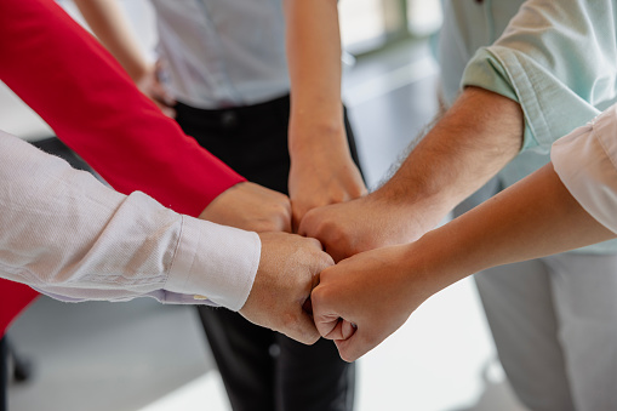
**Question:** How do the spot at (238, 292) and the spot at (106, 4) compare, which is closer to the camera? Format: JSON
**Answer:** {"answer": "spot at (238, 292)"}

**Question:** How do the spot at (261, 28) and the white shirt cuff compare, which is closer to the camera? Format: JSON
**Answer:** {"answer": "white shirt cuff"}

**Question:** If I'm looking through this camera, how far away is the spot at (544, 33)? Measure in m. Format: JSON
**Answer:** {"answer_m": 0.757}

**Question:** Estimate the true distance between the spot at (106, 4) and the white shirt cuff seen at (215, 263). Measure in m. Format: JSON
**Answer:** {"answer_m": 0.445}

